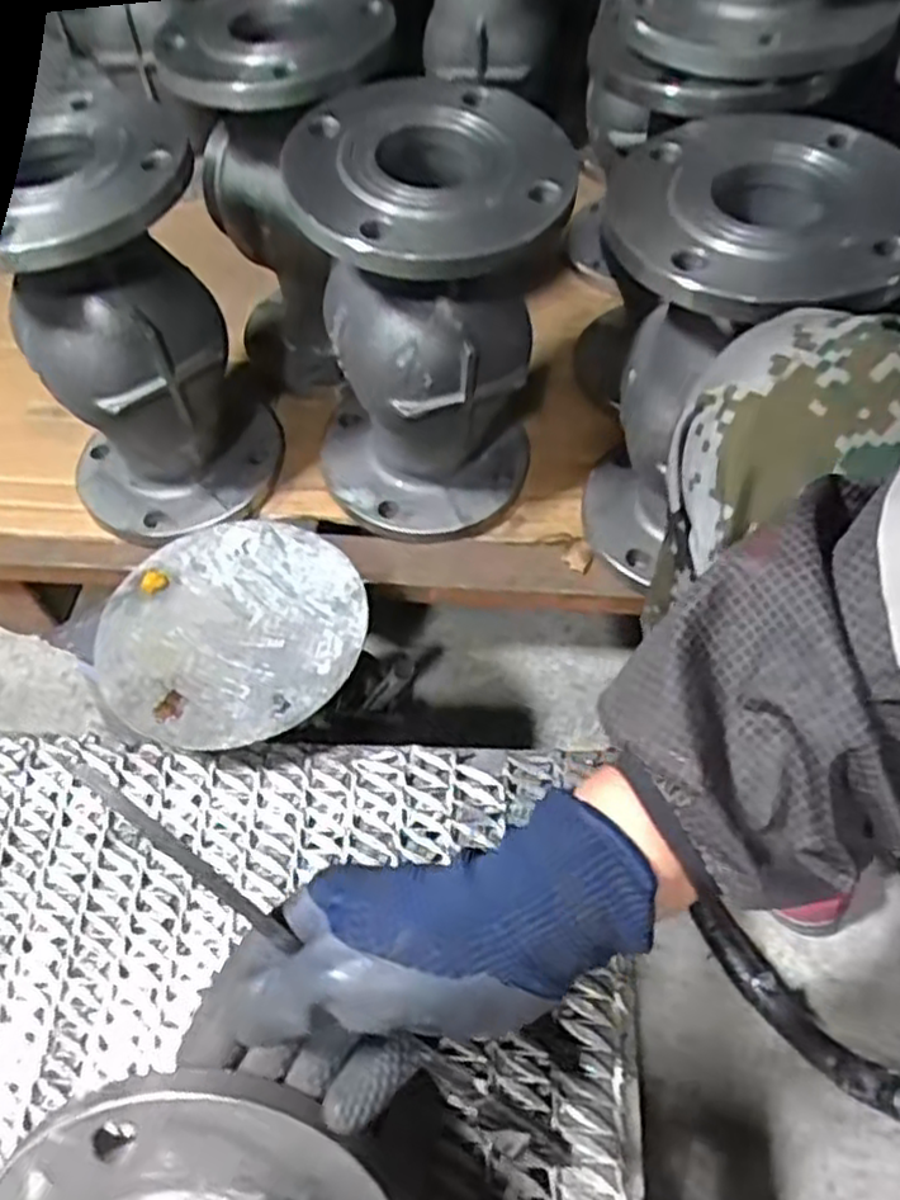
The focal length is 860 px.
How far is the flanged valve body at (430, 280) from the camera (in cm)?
60.2
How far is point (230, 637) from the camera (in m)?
0.543
